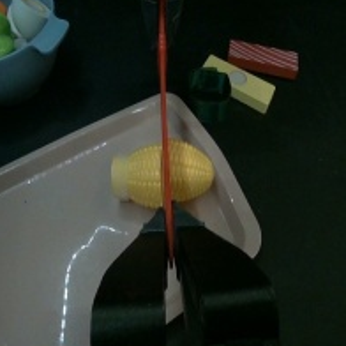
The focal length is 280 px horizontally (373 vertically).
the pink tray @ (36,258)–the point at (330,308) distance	19.1cm.
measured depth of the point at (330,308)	17.4cm.
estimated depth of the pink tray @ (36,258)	18.0cm.
